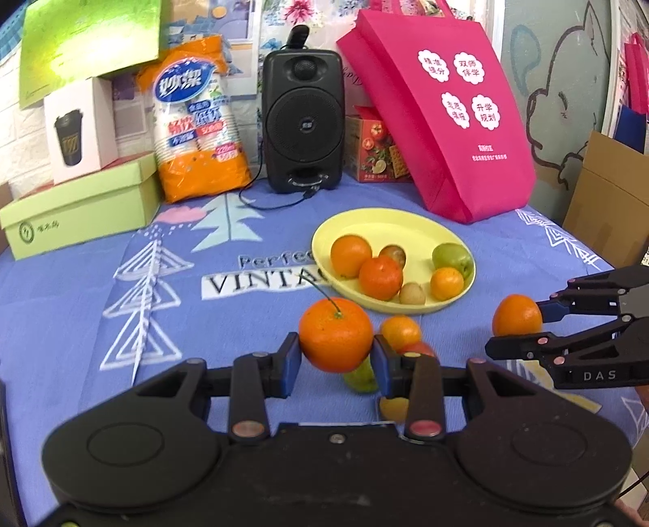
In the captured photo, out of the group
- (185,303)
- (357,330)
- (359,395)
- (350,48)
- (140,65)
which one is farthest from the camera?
(350,48)

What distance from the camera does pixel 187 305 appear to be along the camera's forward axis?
0.833 feet

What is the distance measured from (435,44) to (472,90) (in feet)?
0.368

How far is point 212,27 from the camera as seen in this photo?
0.359 m

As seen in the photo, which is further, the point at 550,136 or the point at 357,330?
the point at 550,136

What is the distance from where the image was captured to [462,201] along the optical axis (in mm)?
387

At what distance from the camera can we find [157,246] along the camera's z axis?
328mm

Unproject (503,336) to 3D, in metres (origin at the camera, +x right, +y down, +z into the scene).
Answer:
(0.123, 0.050, 0.192)

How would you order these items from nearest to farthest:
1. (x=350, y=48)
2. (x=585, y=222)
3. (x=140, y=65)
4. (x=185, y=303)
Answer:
(x=185, y=303) → (x=140, y=65) → (x=350, y=48) → (x=585, y=222)

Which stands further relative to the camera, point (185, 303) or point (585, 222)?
point (585, 222)

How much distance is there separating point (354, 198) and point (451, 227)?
153mm

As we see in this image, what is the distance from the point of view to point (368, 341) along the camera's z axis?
14.1 cm

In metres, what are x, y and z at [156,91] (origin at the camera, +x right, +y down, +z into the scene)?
(-0.265, -0.262, 0.335)

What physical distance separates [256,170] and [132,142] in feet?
0.813

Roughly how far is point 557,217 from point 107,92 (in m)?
1.491

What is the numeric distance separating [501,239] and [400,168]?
0.219 metres

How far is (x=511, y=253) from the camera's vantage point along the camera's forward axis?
1.197ft

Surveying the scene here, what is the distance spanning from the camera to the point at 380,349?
0.125 meters

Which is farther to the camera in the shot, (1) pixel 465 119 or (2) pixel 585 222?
(2) pixel 585 222

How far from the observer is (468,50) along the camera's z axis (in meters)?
0.440

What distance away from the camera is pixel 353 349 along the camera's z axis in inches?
5.37

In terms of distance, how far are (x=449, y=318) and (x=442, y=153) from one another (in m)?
0.238

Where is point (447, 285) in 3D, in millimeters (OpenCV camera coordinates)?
(107, 16, 274)
